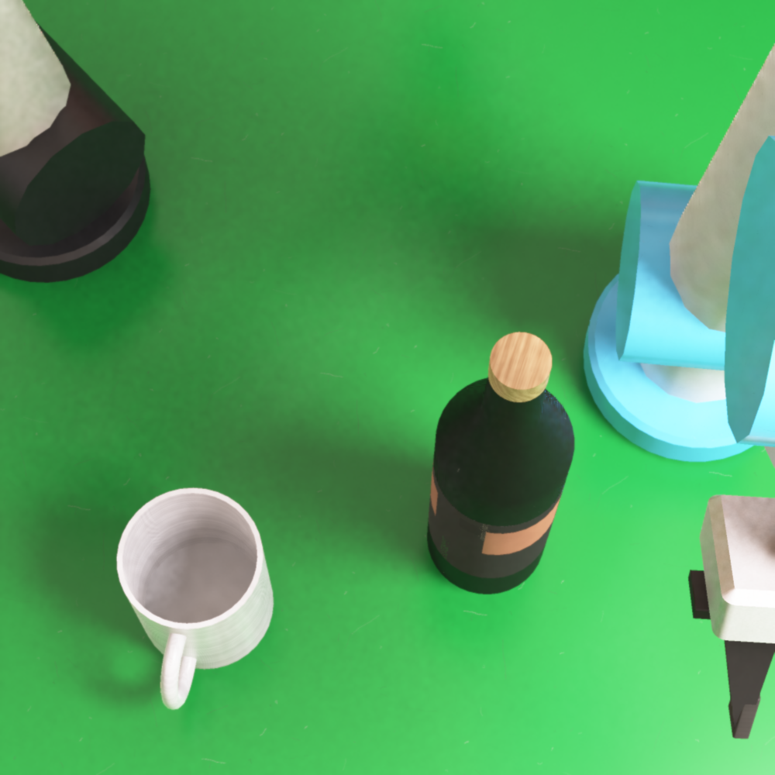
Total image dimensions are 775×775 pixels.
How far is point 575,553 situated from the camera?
1.118 meters

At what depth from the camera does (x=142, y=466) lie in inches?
44.83

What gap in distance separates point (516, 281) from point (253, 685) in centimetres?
32.6

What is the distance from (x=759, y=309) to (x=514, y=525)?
39.4 cm

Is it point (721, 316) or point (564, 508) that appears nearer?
point (721, 316)

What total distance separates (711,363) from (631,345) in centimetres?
5.0

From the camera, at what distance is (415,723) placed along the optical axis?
3.538 feet

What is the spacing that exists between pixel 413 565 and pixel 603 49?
1.341 feet

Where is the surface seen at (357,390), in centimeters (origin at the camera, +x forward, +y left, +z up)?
(115.9, 2.0, -0.2)

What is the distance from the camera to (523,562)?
3.465 feet

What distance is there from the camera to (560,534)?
112.3 cm

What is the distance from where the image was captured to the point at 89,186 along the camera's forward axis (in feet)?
3.664

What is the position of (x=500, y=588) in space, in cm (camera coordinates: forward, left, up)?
(109.8, -7.1, -12.7)

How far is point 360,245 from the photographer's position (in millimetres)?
1198

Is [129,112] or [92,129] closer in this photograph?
[92,129]

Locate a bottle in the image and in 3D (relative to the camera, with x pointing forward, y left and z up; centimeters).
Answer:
[499, 470], at (91.5, -5.9, -4.4)

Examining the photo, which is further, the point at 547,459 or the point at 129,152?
the point at 129,152

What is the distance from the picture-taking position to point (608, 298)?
114.5 centimetres
